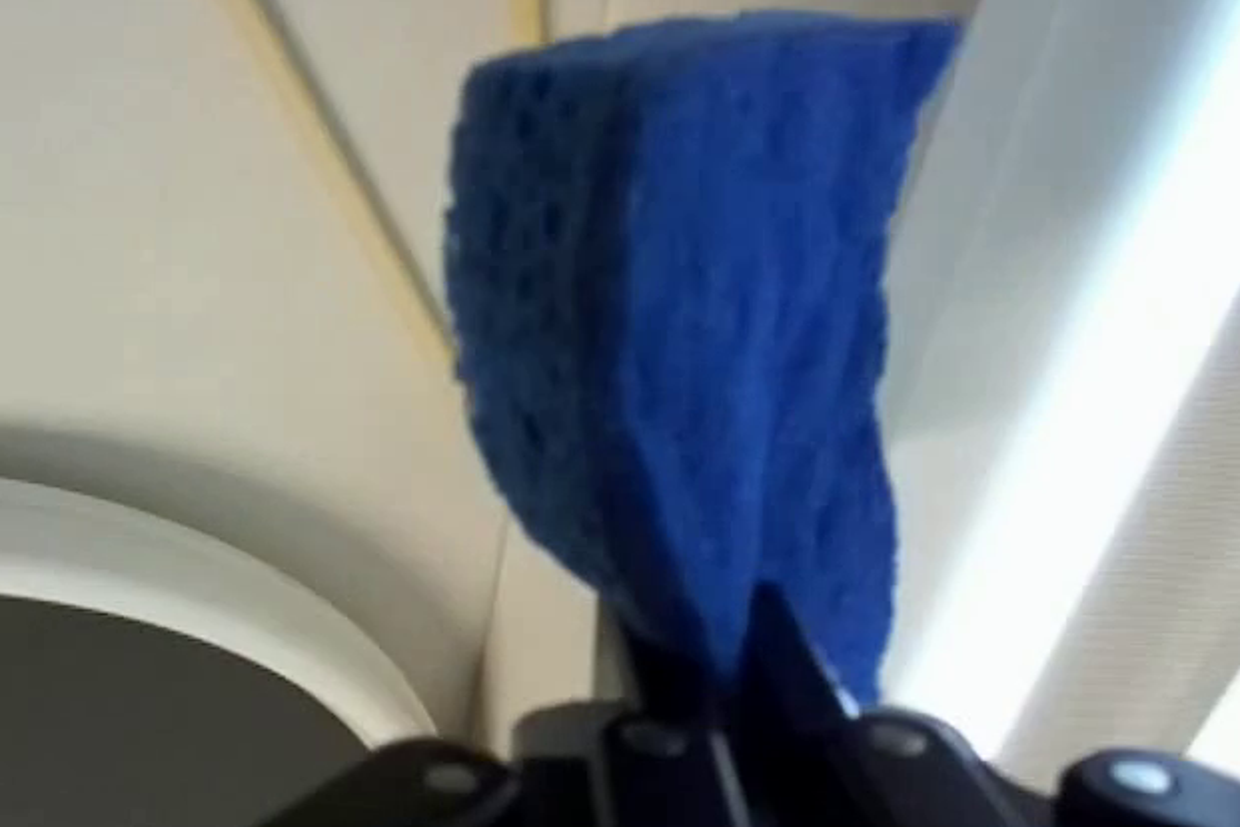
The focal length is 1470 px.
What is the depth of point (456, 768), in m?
0.12
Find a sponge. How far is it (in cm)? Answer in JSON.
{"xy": [711, 302], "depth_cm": 14.2}
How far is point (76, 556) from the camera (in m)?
0.32
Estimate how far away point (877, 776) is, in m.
0.12
